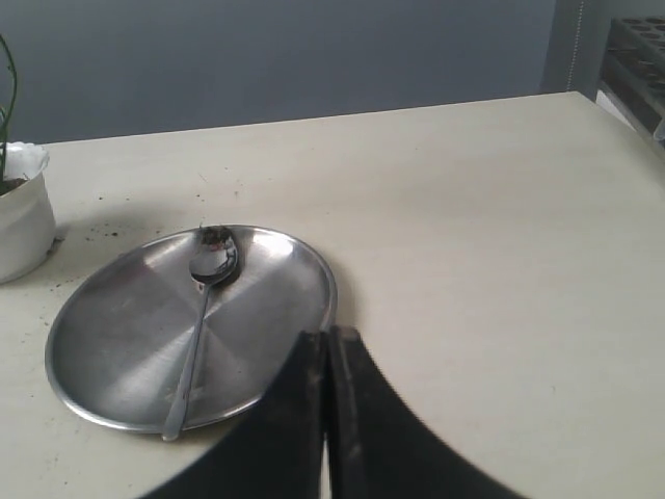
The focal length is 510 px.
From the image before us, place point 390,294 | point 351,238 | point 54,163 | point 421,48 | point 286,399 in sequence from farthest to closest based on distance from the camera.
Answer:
point 421,48
point 54,163
point 351,238
point 390,294
point 286,399

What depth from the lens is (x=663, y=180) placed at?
49.1cm

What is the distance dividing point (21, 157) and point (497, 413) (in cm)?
43.3

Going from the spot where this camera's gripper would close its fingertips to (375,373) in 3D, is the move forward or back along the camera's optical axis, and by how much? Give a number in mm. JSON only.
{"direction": "back", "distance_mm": 27}

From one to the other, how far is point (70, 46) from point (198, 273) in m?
0.657

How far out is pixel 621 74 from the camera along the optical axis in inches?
23.34

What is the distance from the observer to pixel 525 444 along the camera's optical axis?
28.7 cm

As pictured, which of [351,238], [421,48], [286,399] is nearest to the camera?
[286,399]

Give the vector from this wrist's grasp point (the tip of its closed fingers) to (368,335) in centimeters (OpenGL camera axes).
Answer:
(2.7, -4.4, -23.9)

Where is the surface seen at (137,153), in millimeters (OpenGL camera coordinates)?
(-234, 89, -624)

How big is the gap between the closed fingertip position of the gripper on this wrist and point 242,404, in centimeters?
19.9

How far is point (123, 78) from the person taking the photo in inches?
35.43

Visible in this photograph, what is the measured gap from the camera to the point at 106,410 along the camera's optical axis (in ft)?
1.008

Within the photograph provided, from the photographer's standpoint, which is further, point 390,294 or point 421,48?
point 421,48

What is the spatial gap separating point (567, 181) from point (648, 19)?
0.264 meters

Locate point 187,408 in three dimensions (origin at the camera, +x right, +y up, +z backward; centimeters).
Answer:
(-8.5, -10.8, -30.7)

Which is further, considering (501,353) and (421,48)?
(421,48)

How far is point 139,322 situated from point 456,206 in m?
0.293

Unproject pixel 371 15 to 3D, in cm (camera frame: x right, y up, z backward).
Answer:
(7.0, 36.5, -88.8)

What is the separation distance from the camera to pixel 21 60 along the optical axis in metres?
0.860

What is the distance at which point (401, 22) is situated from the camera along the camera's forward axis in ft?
2.950

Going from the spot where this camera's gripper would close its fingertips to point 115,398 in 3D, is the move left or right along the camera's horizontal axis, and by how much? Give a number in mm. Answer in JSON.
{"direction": "left", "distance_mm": 132}

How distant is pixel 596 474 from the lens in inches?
10.64

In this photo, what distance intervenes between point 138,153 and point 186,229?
0.635ft

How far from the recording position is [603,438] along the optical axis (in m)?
0.287

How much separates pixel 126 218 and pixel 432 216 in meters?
0.297

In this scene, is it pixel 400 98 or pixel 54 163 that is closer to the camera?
pixel 54 163
